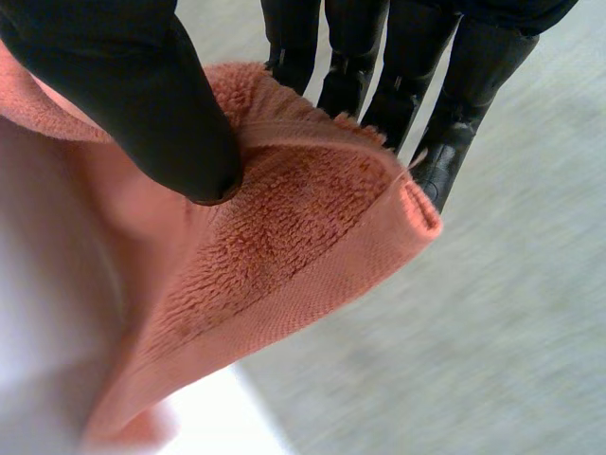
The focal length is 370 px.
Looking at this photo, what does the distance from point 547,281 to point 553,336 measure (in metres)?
0.067

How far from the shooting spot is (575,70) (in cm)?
46.0

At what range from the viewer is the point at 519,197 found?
0.465 meters

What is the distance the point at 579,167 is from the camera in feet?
1.485

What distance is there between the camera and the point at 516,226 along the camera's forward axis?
0.463 metres

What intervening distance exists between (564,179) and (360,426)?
1.330ft

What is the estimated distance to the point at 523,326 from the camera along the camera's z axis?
1.490 feet

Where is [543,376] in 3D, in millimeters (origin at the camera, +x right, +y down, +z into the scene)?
(295, 184, 446)

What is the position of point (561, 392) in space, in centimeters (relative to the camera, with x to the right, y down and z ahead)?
(31.3, 20.1, 44.1)

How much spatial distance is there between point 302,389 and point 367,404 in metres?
0.088

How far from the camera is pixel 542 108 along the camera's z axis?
46.6cm

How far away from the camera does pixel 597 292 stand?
17.33 inches

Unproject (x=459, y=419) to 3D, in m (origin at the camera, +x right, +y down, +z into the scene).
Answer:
(0.200, 0.244, 0.462)

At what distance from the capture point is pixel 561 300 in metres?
0.448

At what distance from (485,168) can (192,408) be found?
0.449 m

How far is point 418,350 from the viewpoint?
478mm

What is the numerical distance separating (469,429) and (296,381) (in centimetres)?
22.4

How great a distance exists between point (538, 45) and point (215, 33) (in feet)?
1.470
